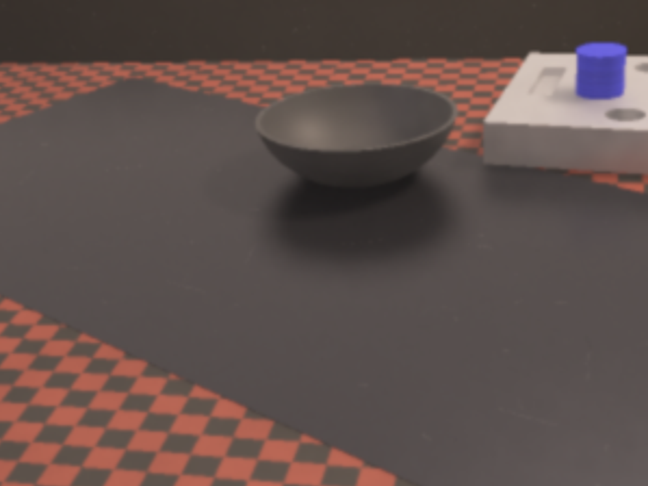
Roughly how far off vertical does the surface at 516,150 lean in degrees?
0 deg.

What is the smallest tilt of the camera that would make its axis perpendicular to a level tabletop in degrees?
65 deg.

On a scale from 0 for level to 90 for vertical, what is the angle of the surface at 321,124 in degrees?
49 deg.

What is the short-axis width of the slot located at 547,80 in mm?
16 millimeters.

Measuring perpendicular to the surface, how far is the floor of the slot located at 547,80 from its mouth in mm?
6 millimeters.

